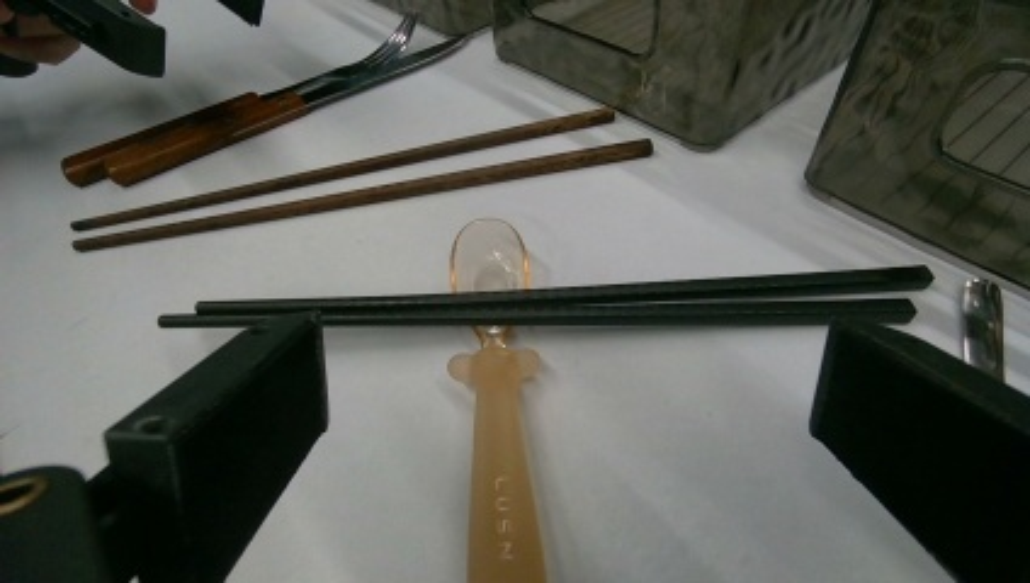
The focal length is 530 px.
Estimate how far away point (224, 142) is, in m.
0.266
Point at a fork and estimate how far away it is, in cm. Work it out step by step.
Position in the image: (159, 149)
Endpoints: (73, 183), (407, 43)
Size in pixels = sqrt((407 - 73)^2 + (183 - 43)^2) = 362 px
Physical size: about 19.1 cm
Distance from the camera = focal length * physical size / size in pixels = 530 * 19.1 / 362 = 28.0 cm
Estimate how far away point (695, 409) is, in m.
0.150
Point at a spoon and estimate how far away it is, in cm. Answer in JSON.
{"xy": [487, 253], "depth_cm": 19.9}
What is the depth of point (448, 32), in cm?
32.3
